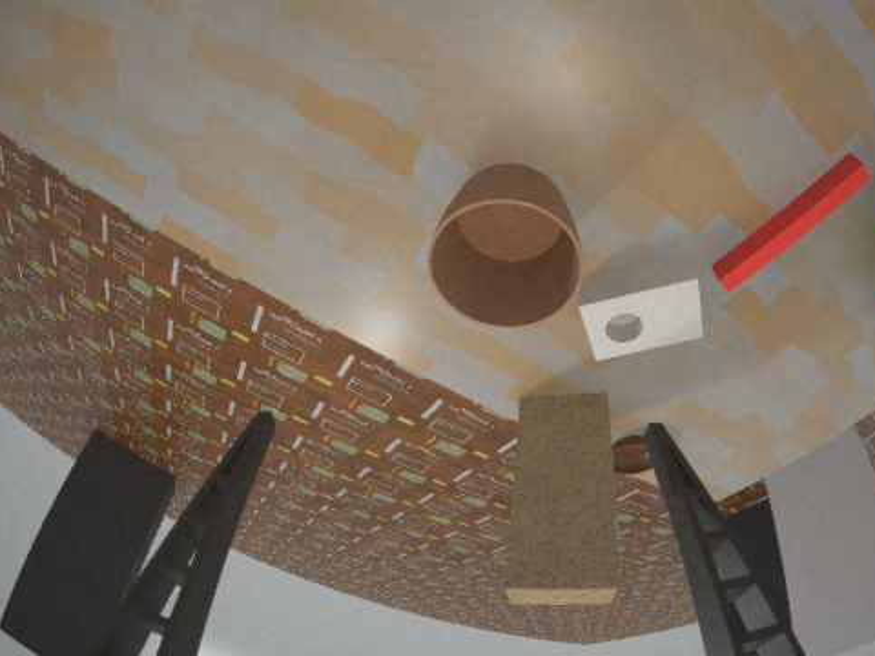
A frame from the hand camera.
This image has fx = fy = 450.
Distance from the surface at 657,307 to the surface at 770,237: 3.4 inches
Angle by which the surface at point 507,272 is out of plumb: 9 degrees
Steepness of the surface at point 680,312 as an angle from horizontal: 0 degrees
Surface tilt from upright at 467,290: 4 degrees
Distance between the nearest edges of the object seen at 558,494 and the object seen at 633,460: 0.8 inches
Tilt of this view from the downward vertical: 44 degrees
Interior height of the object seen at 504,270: 2.2 inches
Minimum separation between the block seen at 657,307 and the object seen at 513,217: 1.2 inches
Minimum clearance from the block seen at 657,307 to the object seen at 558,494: 2.4 inches
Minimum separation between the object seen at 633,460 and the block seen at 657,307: 4.9 inches
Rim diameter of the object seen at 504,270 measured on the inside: 2.9 inches
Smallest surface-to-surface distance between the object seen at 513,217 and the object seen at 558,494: 5.1 inches
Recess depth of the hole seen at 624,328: 0.7 inches
